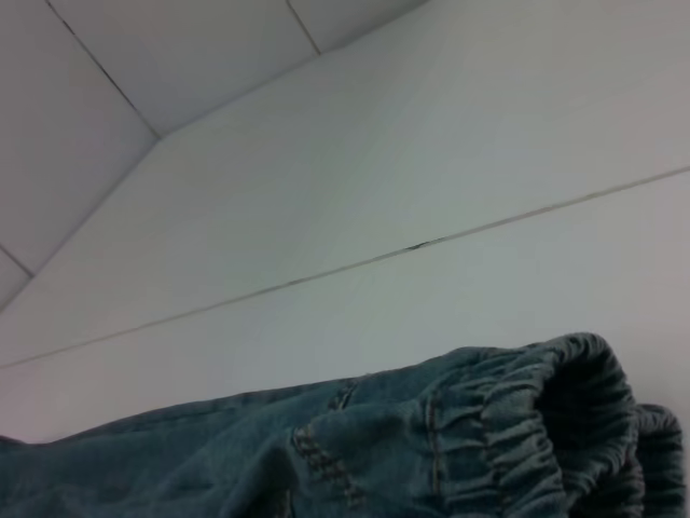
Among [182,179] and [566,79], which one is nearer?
[566,79]

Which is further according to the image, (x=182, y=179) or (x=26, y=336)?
(x=182, y=179)

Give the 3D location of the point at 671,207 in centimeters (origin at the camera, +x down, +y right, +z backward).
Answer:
(-2.7, 16.1, -33.1)

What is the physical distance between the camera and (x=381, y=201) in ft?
1.721

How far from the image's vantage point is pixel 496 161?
468 mm

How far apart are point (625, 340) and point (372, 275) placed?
0.630 ft

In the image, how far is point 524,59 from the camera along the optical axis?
578mm

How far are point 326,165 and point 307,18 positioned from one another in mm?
369

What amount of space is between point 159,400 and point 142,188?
62.4 cm

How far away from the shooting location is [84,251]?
0.936 meters

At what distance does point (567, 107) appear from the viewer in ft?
1.543

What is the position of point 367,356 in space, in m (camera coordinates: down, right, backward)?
(0.056, 0.009, -0.378)

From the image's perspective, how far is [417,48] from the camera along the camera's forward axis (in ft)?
2.556

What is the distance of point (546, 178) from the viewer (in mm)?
415

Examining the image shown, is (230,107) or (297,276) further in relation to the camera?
(230,107)

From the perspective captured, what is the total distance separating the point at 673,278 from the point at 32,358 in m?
0.654

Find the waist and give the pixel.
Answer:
[539,420]

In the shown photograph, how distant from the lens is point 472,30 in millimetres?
715
